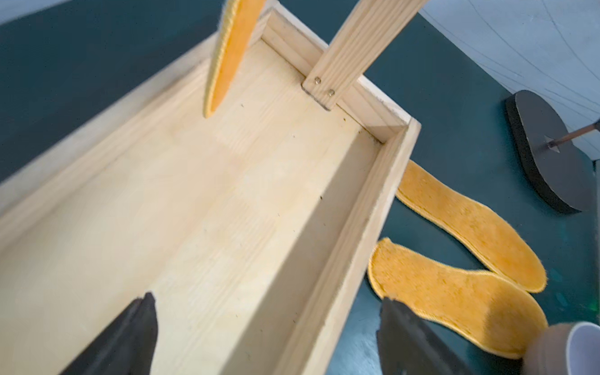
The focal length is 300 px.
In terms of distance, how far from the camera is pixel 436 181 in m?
0.41

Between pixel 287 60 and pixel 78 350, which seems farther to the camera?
pixel 287 60

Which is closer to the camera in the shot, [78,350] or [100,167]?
[78,350]

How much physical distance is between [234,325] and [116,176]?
0.15 m

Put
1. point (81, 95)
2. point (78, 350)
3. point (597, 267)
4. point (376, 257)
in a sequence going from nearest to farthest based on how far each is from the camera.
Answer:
point (78, 350), point (81, 95), point (376, 257), point (597, 267)

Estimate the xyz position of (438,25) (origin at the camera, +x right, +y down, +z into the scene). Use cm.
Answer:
(27.9, -30.9, 61.2)

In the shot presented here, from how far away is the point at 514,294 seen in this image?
1.290 ft

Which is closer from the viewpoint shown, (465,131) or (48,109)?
(48,109)

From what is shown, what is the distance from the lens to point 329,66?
335 mm

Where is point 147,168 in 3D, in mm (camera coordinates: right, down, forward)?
(-137, -17, 259)

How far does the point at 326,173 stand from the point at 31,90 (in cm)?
29.6

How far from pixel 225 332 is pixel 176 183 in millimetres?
122

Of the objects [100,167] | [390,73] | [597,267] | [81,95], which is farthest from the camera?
[597,267]

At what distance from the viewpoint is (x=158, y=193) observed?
10.13 inches

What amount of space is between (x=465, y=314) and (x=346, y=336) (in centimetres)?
14.2

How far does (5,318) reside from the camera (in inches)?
7.52

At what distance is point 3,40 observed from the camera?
0.24 metres

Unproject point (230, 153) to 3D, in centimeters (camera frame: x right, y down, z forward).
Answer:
(-7.2, -3.3, 30.0)

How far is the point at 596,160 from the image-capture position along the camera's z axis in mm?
646

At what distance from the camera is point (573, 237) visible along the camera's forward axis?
0.50 metres

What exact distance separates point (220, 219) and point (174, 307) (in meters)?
0.07

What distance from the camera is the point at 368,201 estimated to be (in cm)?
31.5

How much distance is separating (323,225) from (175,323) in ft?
0.52
